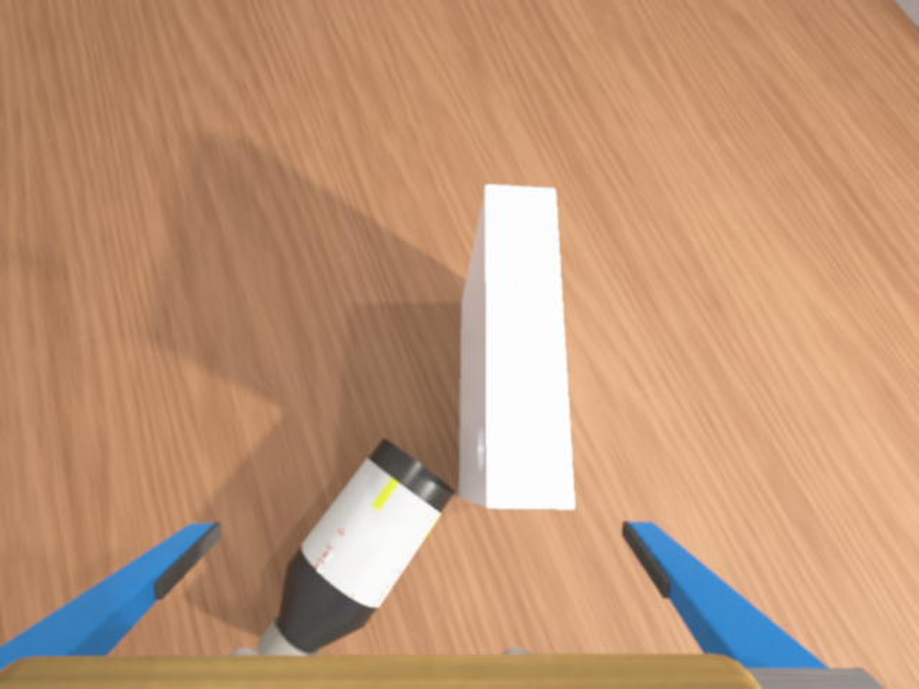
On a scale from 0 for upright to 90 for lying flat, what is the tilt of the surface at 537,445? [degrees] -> 90°
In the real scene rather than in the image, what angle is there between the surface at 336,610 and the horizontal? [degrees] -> 21°
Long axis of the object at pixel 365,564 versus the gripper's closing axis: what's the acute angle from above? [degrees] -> 54°
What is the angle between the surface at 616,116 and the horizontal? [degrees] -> 0°
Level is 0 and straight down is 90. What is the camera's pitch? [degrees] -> 72°
